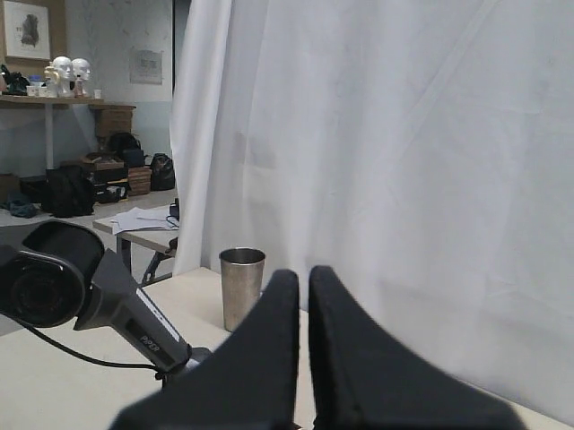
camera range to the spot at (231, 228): 105 cm
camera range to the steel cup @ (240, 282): 81 cm
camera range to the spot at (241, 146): 100 cm
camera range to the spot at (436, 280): 76 cm
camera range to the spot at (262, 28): 92 cm
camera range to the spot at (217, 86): 101 cm
